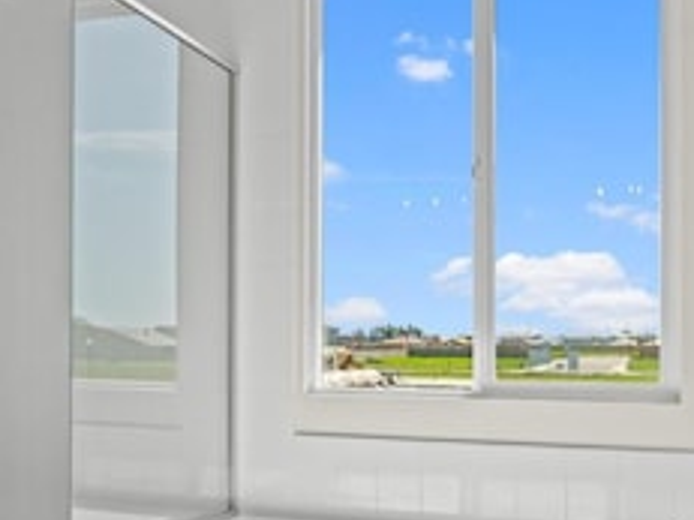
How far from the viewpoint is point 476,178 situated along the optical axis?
3.03 m

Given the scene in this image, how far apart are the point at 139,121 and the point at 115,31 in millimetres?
240

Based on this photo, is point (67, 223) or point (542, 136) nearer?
point (67, 223)

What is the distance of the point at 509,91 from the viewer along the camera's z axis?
9.97ft

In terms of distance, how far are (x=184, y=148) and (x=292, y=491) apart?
42.2 inches

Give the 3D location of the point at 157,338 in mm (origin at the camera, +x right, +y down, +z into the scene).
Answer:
(-528, 218, 2753)

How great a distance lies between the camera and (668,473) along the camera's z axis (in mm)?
2709

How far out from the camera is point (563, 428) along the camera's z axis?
112 inches

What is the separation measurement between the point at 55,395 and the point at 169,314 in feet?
1.69

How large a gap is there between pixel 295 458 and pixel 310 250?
25.0 inches

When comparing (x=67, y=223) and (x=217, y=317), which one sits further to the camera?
(x=217, y=317)

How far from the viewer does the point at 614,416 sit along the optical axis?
2.80 metres

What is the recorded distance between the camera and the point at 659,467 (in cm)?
272

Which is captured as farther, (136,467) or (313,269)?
(313,269)

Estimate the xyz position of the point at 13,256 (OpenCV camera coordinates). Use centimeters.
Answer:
(-85, -1, 251)

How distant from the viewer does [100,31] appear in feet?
8.33

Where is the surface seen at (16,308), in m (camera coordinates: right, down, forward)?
(-0.84, 0.12, 2.50)

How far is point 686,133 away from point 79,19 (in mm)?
1600

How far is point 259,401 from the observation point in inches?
121

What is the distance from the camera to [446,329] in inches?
120

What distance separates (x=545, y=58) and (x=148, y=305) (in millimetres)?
1339
